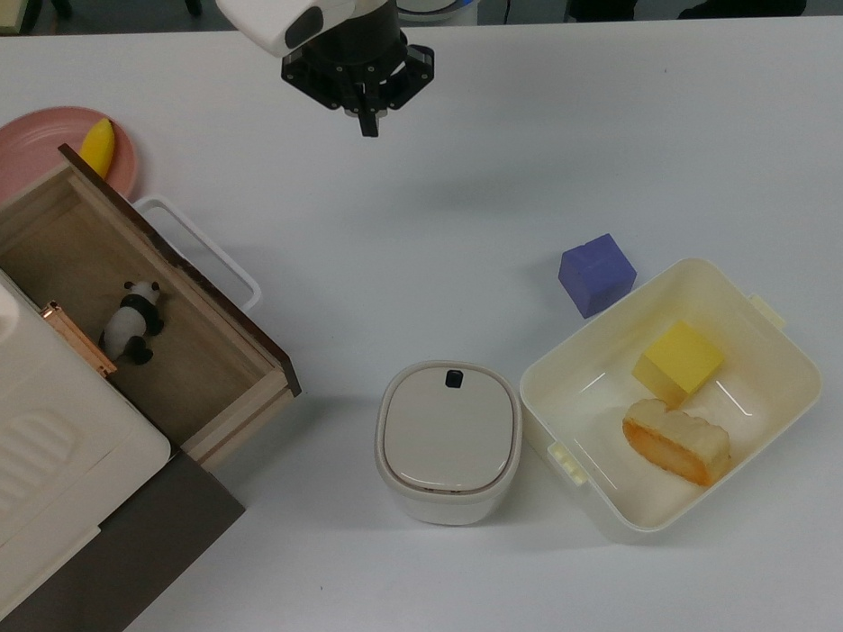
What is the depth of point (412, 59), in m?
0.653
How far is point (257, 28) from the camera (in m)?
0.525
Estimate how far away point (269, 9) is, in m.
0.524
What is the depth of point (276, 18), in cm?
52.2
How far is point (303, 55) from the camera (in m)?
0.641
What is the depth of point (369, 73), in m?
0.645
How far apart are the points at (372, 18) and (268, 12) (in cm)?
8.1
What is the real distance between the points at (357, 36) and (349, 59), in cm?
2.4
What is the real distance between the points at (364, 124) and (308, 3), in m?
0.201
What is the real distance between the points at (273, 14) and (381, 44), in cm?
10.2
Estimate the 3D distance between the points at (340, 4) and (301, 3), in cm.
2.9
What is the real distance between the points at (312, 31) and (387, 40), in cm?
8.0
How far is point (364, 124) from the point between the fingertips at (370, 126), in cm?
2.2
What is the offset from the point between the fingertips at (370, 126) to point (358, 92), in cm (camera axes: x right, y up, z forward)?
-0.4, 1.9, -4.2
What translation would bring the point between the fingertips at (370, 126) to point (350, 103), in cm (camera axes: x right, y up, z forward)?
-1.0, 0.7, -5.2
